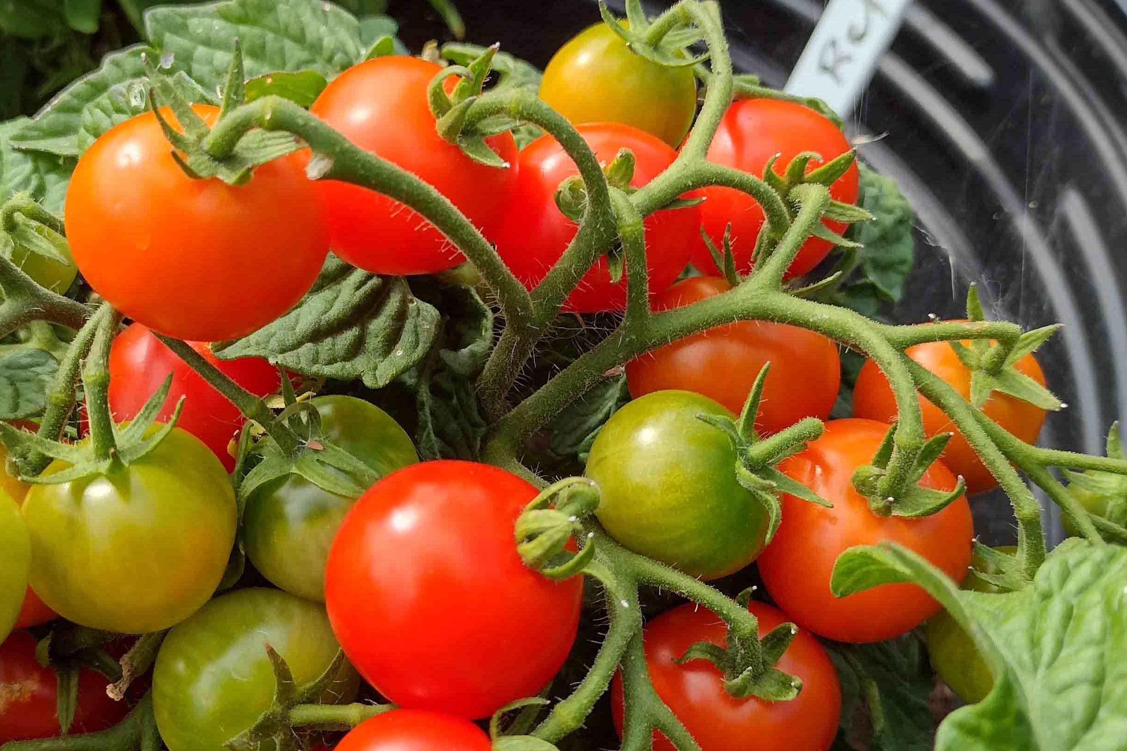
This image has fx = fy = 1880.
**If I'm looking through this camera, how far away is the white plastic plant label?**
About 34.1 cm.

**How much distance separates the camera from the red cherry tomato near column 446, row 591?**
About 21.8 cm.

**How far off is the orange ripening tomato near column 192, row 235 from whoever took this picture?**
About 20.6 cm.

